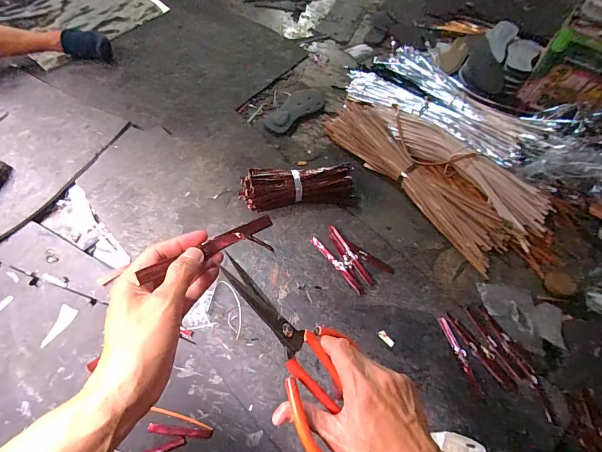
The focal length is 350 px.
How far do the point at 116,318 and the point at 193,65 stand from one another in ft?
3.226

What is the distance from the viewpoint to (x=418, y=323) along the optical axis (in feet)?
2.232

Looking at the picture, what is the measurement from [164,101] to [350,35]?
2.393ft

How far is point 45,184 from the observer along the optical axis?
0.762 metres

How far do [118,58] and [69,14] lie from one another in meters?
0.344

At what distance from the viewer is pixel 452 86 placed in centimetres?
109.4

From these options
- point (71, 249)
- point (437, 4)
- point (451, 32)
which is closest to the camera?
point (71, 249)

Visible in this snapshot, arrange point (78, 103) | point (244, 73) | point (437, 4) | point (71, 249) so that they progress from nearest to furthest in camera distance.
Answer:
point (71, 249) → point (78, 103) → point (244, 73) → point (437, 4)

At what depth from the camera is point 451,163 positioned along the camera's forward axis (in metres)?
0.879

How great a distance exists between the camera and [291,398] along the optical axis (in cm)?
30.3

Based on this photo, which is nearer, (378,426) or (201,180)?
(378,426)

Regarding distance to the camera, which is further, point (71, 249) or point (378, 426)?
point (71, 249)

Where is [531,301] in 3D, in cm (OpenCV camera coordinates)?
(47.0, 15.5, 76.4)

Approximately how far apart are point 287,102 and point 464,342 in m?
0.758

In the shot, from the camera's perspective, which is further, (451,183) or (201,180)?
(451,183)

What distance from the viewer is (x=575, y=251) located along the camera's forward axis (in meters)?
0.839

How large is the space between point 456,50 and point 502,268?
812 mm

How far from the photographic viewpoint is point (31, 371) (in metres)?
0.543

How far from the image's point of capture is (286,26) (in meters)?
1.256

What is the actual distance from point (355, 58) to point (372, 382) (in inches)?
44.90

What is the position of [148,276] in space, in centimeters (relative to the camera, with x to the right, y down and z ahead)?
(-13.0, 4.3, 28.4)

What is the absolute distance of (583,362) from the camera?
2.440 ft

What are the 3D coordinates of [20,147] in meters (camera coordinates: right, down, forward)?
(-0.723, -0.203, 0.830)
